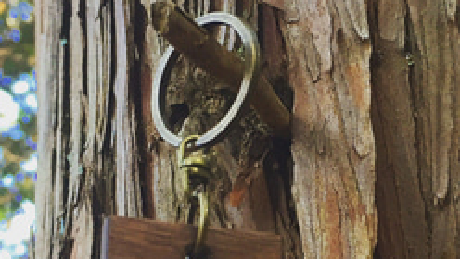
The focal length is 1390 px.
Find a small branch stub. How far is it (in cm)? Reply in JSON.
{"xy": [219, 63], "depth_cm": 27.7}
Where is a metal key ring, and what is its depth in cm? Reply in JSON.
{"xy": [240, 97], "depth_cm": 27.3}
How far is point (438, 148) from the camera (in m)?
0.294
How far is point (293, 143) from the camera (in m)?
0.293
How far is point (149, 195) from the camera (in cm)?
31.6
